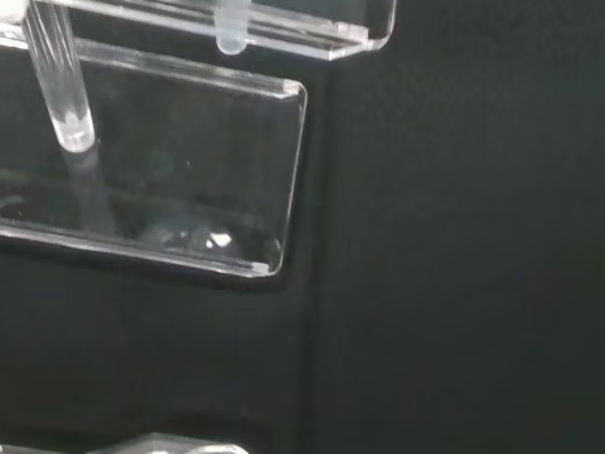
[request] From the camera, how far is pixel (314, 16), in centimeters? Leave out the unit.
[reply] 17.8
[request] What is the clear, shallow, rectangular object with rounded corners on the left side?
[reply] A transparent plastic tray or lid
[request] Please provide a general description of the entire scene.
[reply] Several clear, transparent items rest on or above a dark, nearly black surface. A shallow rectangular container with rounded corners lies at the left, with a clear tubular piece extending over it from above. Other transparent parts are partly visible at the top and bottom edges, while the right side is largely empty.
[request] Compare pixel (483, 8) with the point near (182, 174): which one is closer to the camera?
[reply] point near (182, 174)
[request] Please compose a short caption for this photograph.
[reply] Transparent labware-like items on a dark surface
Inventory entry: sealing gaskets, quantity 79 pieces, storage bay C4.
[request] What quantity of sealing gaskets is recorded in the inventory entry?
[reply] The recorded quantity of sealing gaskets is 79 pieces.
